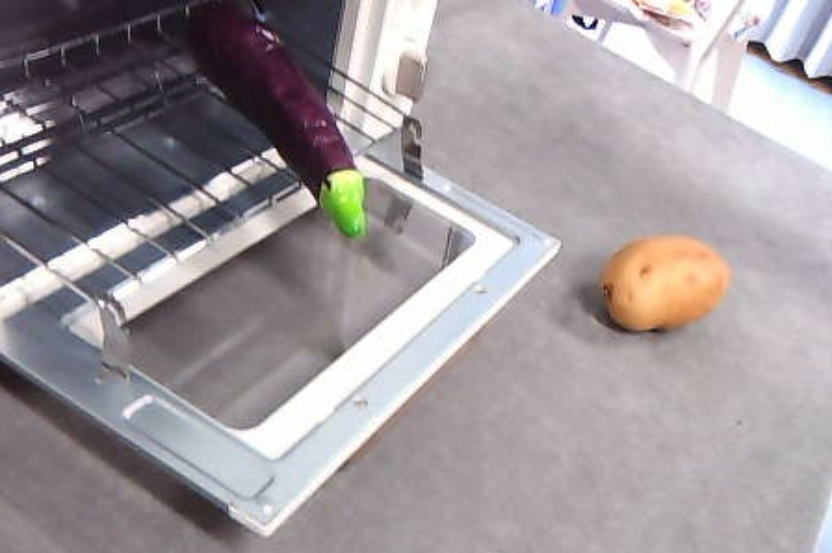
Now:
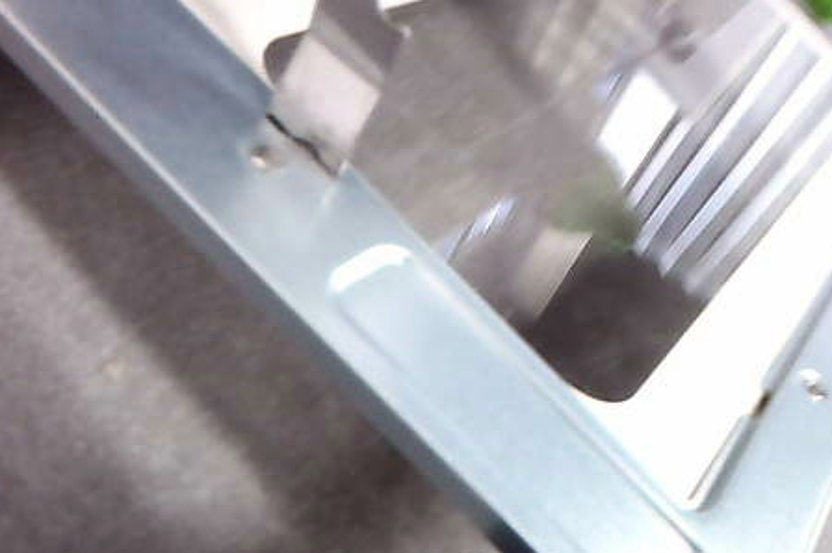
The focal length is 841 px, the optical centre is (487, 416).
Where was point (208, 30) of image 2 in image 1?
[74, 330]
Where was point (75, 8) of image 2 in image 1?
[27, 340]
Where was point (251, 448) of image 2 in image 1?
[142, 474]
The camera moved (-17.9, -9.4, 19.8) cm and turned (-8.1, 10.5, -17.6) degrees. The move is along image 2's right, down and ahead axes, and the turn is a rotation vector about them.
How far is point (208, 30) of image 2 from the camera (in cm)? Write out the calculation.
In image 1: (74, 330)
Lens distortion: small
Corrected for the turn = (74, 330) rotated by (8.1, -10.5, 17.6) degrees = (-83, 24)
Disparity in x = -83 - 208 = -291 px
Pixels from centre = -83 - 487 = -570 px
Depth = (focal length × move right - pixels from centre × move ahead) / disparity = (841 × (-17.9) - (-570) × 19.8) / (-291) = (-15053.9 - (-11286)) / (-291) = -3767.9 / (-291) = 12.9 cm
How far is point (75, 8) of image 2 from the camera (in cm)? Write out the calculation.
In image 1: (27, 340)
Lens distortion: small
Corrected for the turn = (27, 340) rotated by (8.1, -10.5, 17.6) degrees = (-145, 14)
Disparity in x = -145 - 75 = -220 px
Pixels from centre = -145 - 487 = -632 px
Depth = (focal length × move right - pixels from centre × move ahead) / disparity = (841 × (-17.9) - (-632) × 19.8) / (-220) = (-15053.9 - (-12513.6)) / (-220) = -2540.3 / (-220) = 11.5 cm
